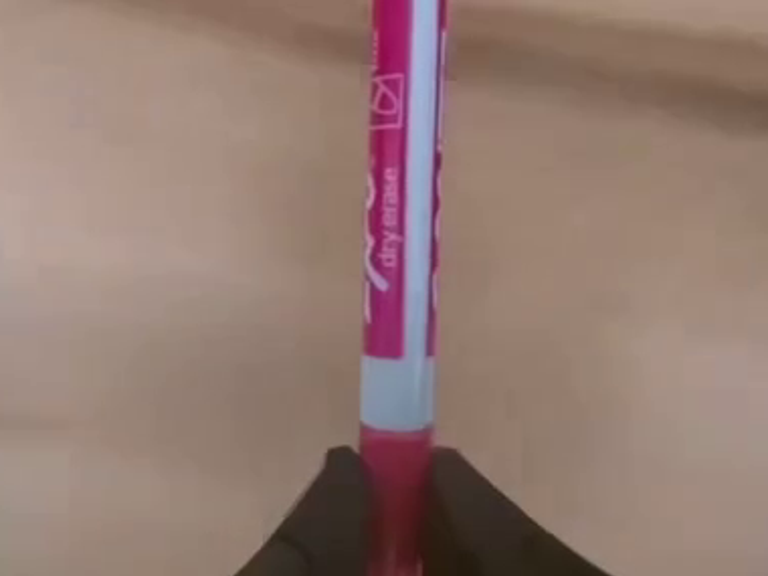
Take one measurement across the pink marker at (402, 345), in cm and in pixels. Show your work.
Actual span ≈ 1.0 cm
Edge pixels: (363, 344), (436, 346)
Apparent span = √((436 − 363)² + (346 − 344)²) = 73 px
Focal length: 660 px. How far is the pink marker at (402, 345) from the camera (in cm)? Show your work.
Distance from the camera = focal length × actual span / apparent span = 660 × 1.0 / 73 = 9.0 cm
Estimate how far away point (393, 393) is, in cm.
9.1
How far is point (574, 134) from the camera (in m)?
0.117
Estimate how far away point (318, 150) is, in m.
0.119
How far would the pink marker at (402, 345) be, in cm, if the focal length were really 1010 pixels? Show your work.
Distance from the camera = focal length × actual span / apparent span = 1010 × 1.0 / 73 = 13.8 cm
